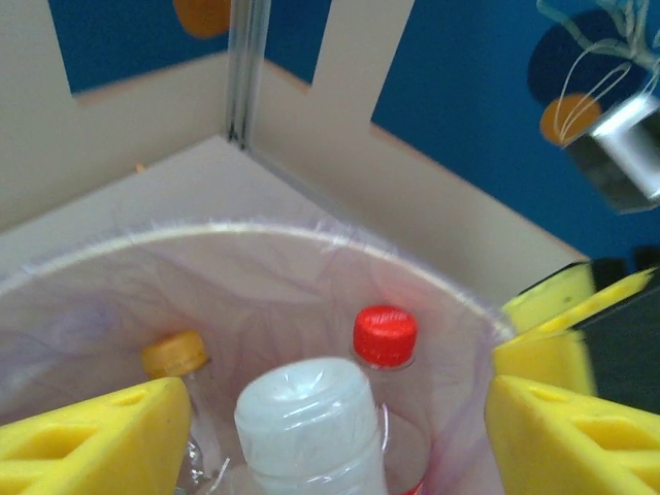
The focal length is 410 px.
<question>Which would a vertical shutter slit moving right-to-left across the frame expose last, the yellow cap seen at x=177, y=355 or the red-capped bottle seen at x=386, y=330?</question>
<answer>The yellow cap.</answer>
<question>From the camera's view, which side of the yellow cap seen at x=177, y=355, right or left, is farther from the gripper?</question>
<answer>Left.</answer>
